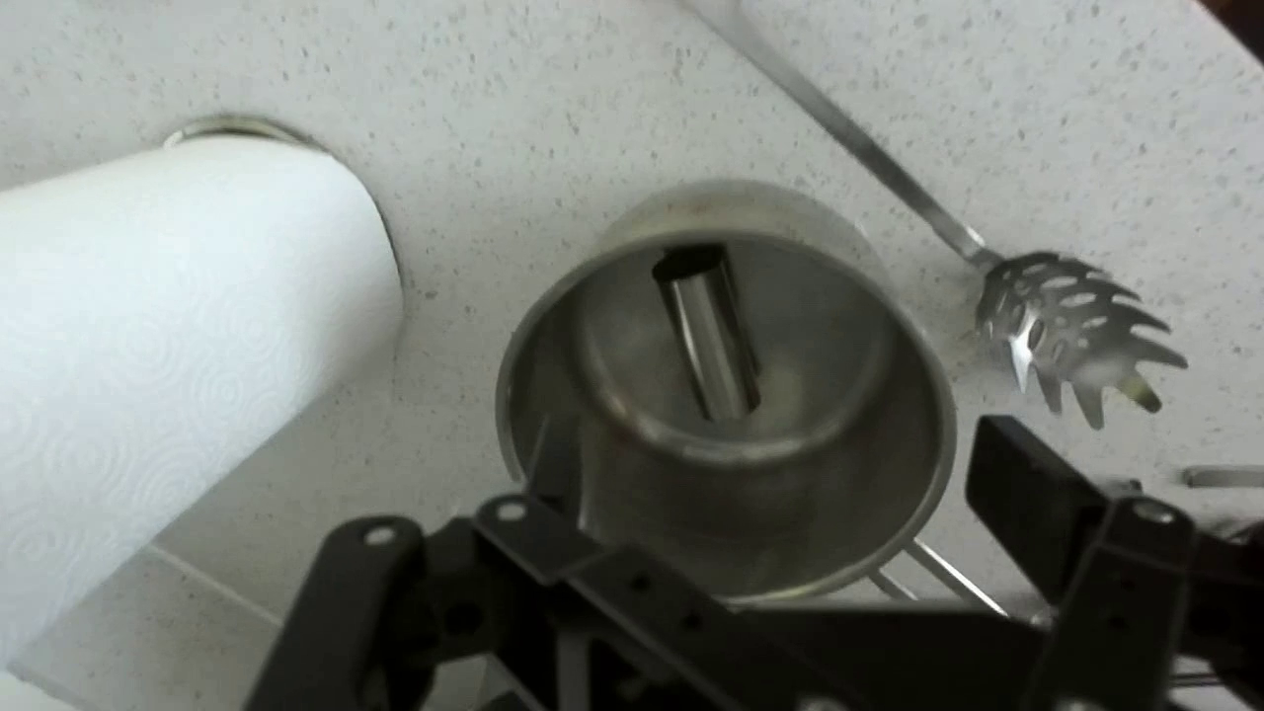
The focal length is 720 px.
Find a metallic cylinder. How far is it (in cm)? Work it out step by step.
Position in the image: (710, 342)
Opposite edges: (680, 340), (741, 324)
Size in pixels = √((741 − 680)² + (340 − 324)²) = 63 px
Real size ≈ 2.9 cm
Distance = focal length × real size ÷ size in pixels = 720 × 2.9 ÷ 63 = 33.1 cm
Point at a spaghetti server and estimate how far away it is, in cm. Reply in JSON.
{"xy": [1066, 325], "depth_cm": 31.5}
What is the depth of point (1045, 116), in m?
0.296
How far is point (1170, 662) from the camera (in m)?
0.079
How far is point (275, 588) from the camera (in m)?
0.525
